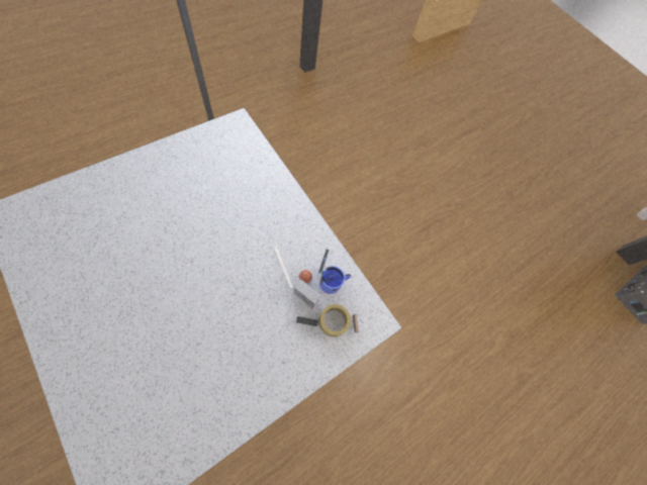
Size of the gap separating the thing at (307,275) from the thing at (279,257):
3.0 centimeters
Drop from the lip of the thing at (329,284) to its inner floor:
6.9 centimeters
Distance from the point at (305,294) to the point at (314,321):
9.6 centimeters
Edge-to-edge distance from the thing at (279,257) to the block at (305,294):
1.3 centimeters
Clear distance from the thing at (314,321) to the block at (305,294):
3.8 centimeters
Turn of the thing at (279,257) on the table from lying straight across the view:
66°
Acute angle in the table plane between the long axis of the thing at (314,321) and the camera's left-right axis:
9°
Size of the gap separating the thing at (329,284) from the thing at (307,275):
2.6 centimeters
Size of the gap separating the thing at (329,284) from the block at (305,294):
3.4 centimeters
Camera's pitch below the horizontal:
65°
